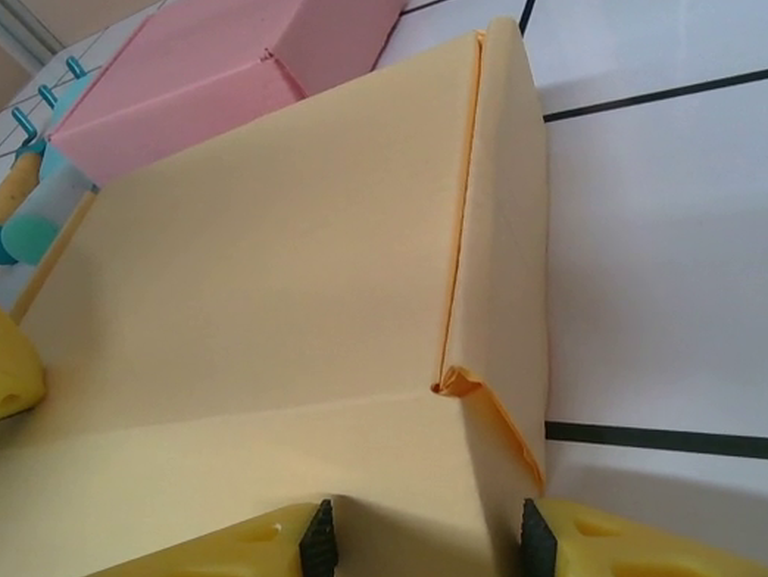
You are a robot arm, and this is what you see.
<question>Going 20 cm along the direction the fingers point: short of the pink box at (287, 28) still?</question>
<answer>no</answer>
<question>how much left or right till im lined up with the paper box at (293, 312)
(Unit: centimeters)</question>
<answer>The arm's lateral step to align the jaws with the paper box at (293, 312) is 2.9 cm to the left.</answer>
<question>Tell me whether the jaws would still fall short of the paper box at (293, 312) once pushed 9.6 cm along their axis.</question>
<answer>no</answer>
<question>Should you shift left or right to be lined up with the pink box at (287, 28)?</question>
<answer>The side of the gripper that the pink box at (287, 28) is on is the left.</answer>
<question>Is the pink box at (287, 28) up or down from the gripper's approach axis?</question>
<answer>In gripper coordinates, pointing straight at the pink box at (287, 28) requires the gripper to move up.</answer>
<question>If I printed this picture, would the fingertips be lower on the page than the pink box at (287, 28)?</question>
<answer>Yes.</answer>
